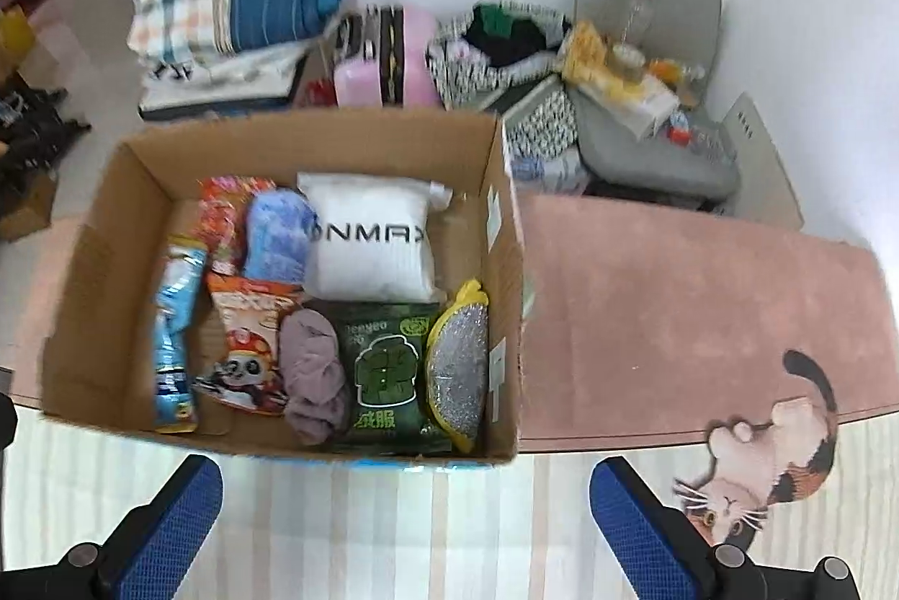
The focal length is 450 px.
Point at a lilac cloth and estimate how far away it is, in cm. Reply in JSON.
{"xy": [309, 347], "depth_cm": 31.8}
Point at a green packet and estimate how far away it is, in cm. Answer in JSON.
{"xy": [381, 338], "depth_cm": 32.7}
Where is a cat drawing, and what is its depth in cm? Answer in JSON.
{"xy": [777, 461], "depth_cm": 32.0}
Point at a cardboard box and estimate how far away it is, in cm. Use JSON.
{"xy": [97, 381], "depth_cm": 31.2}
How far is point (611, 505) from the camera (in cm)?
9.6
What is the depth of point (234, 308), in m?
0.333
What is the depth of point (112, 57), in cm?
158.8
